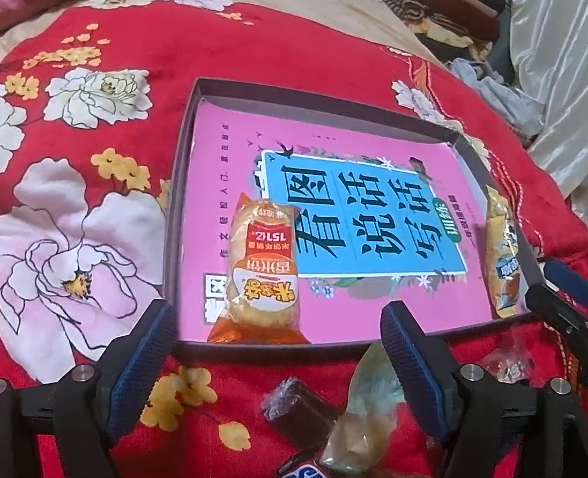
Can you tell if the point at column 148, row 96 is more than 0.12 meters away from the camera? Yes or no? Yes
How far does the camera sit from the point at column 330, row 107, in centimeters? 30.3 centimeters from the camera.
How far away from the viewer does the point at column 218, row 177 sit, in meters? About 0.231 meters from the camera.
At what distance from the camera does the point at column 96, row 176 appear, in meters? Estimated at 0.178 meters.
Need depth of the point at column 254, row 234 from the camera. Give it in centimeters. Estimated at 18.5 centimeters.
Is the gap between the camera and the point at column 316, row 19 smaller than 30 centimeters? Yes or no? No
